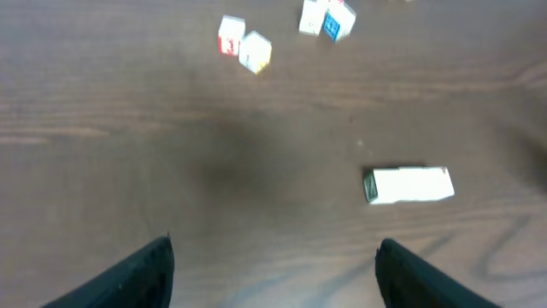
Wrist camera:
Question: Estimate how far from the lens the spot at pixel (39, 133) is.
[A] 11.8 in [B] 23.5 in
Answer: A

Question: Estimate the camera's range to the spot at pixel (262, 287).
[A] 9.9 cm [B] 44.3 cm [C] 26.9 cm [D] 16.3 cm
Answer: C

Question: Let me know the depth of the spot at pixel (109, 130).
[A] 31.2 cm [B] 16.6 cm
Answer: A

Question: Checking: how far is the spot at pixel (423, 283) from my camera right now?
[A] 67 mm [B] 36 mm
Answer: A

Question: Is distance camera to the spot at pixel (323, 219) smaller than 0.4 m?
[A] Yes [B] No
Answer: A

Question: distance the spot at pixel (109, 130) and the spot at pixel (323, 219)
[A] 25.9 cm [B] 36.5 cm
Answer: A

